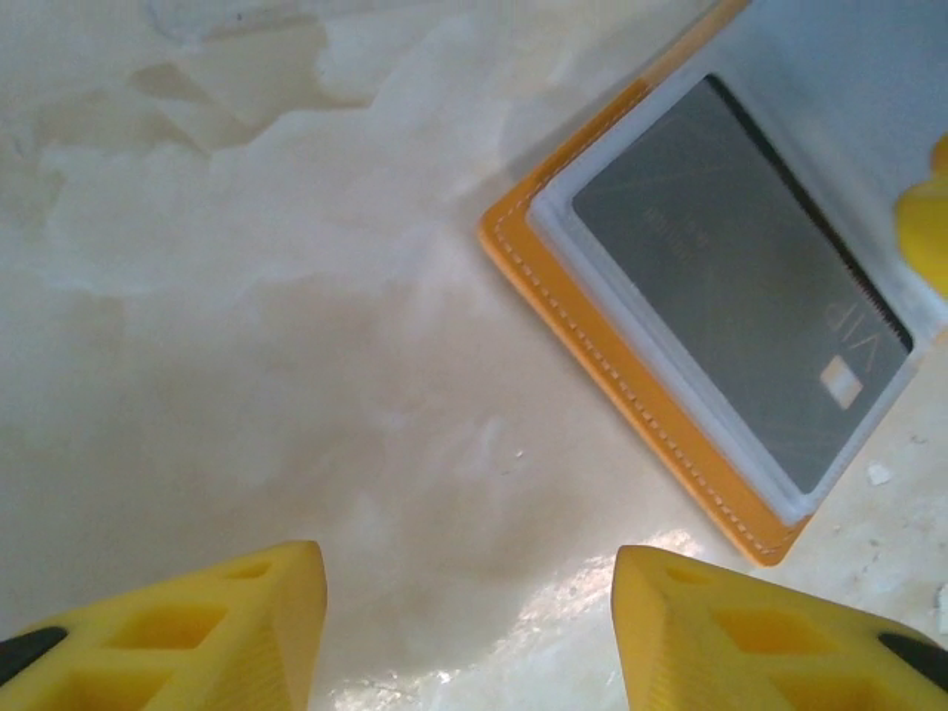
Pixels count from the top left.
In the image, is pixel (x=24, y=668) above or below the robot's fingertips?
below
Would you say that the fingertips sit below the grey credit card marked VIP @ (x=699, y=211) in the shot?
yes
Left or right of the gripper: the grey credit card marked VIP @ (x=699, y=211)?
right
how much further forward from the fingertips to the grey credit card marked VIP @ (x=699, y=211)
roughly 6.3 cm
